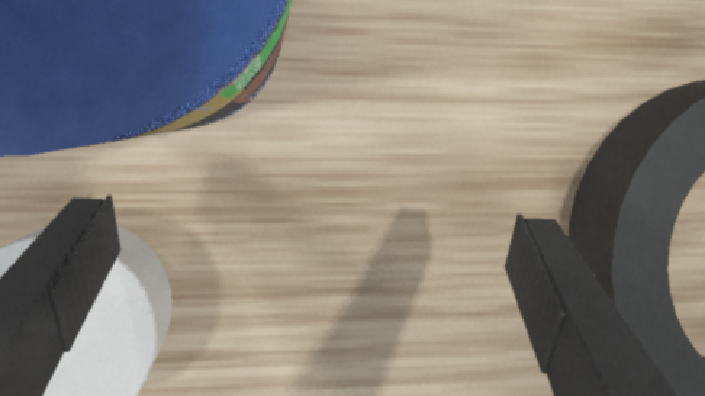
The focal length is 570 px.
(1) how much do we translate the arm in the plane normal to the approach direction to target the cylinder at [100, 345]
Solution: 5.4 centimetres left, 3.4 centimetres down
